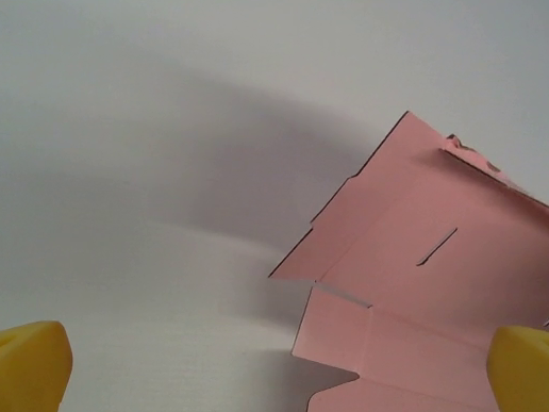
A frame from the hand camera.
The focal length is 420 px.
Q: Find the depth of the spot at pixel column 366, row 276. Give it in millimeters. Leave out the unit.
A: 224
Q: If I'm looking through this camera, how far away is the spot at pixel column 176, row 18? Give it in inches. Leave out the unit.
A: 11.8
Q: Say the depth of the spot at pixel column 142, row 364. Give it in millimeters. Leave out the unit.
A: 220
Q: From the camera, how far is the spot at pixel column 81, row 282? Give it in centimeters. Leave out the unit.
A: 22.0
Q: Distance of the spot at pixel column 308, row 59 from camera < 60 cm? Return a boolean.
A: True
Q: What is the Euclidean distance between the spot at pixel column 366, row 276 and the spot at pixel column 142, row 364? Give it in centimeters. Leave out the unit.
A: 12.6
